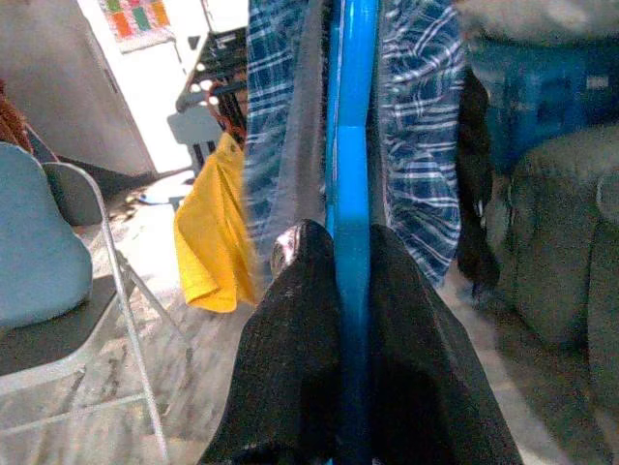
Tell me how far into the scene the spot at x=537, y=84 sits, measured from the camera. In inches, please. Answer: 31.6 in
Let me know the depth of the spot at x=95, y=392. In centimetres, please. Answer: 114.0 cm
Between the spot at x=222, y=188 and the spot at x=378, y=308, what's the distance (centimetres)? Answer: 61.0 cm
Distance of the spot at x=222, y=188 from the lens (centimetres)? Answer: 65.1 cm
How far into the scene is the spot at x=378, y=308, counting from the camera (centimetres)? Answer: 6.7 cm
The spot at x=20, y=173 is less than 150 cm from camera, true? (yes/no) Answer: Yes
